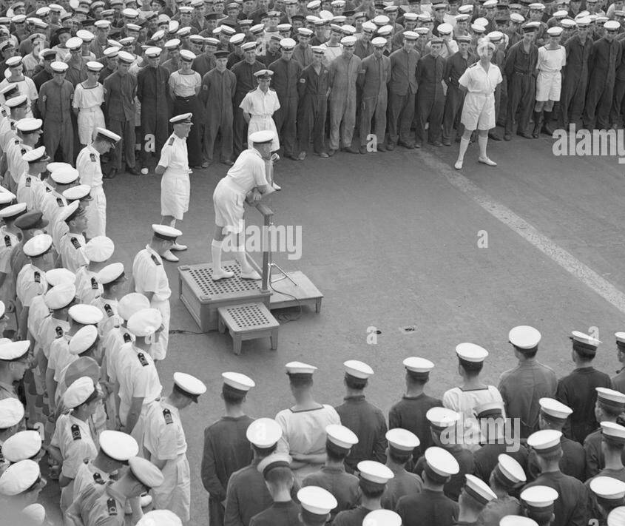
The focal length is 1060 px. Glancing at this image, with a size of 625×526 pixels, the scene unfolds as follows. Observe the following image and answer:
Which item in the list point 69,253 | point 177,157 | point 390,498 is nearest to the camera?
point 390,498

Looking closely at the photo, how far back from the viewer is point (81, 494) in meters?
6.44

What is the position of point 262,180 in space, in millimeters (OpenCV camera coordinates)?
(-490, -817, 10459)

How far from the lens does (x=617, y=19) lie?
16.6 meters

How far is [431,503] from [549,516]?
677 mm

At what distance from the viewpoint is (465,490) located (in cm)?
601

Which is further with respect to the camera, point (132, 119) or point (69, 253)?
point (132, 119)

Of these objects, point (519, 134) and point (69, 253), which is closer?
point (69, 253)

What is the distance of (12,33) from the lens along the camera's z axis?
14.8 m

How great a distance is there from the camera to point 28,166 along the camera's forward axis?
10.9 metres

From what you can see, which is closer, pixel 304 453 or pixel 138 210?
pixel 304 453

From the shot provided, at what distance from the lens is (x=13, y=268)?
9.21 meters

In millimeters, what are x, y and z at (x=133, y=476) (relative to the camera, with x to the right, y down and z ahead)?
(-1045, 1249, 6143)

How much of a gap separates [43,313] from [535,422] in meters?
3.90

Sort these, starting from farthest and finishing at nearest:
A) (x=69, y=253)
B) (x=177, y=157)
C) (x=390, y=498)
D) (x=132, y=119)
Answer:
1. (x=132, y=119)
2. (x=177, y=157)
3. (x=69, y=253)
4. (x=390, y=498)

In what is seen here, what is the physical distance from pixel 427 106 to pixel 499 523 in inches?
395

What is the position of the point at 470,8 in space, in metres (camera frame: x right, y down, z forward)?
(2.49, -4.01, 16.90)

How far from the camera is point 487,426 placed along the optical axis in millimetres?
7414

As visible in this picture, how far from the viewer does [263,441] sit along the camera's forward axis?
6.47 meters

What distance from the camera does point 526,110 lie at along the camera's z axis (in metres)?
15.8

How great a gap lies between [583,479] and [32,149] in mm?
6657

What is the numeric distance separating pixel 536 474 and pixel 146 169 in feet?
28.5

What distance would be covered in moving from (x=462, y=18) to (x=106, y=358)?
10.8m
